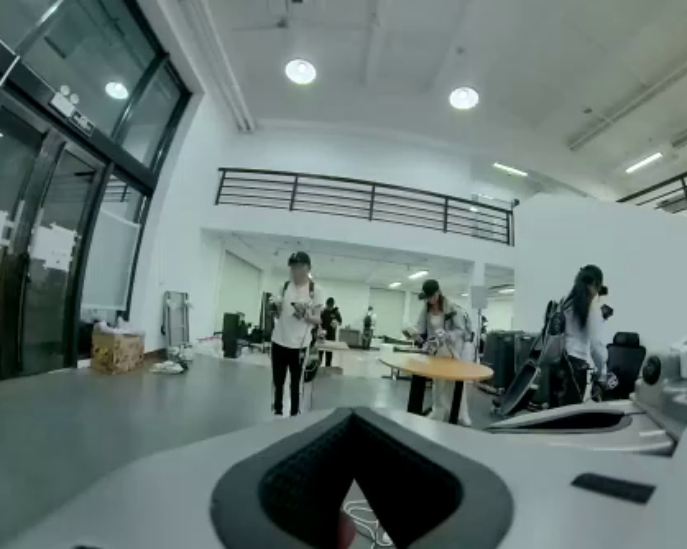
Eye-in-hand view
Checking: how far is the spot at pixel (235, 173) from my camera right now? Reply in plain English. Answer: The spot at pixel (235, 173) lies at roughly 4.67 metres from the camera.
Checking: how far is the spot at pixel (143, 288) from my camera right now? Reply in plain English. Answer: The spot at pixel (143, 288) lies at roughly 2.98 metres from the camera.
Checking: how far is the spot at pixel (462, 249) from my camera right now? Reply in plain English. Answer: The spot at pixel (462, 249) lies at roughly 4.49 metres from the camera.
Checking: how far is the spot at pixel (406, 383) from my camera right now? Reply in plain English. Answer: The spot at pixel (406, 383) lies at roughly 4.04 metres from the camera.
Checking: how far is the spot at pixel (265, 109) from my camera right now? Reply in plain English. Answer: The spot at pixel (265, 109) lies at roughly 4.55 metres from the camera.
